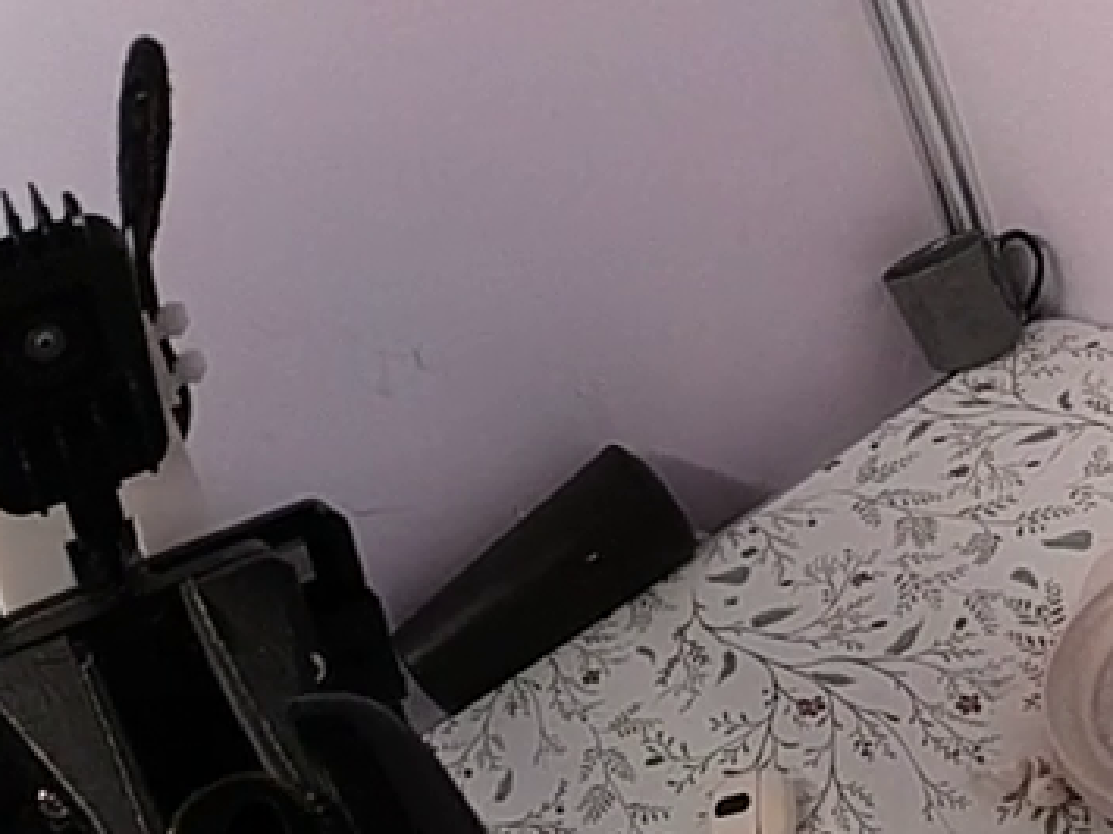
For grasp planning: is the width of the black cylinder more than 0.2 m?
No
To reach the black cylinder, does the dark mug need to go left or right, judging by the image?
left
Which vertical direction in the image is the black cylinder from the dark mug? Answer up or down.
down
